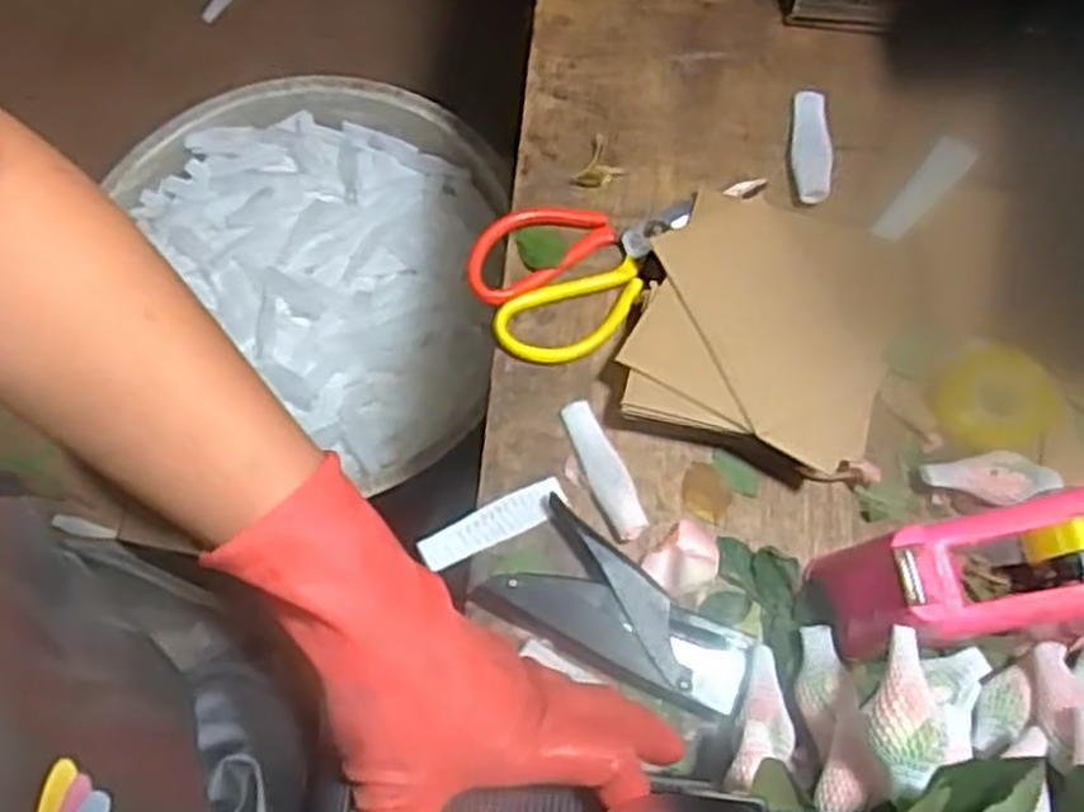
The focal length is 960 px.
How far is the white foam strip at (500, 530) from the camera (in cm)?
57.1
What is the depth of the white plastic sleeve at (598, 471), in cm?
57.3
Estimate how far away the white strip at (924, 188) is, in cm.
64.2
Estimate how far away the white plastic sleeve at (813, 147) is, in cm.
64.8
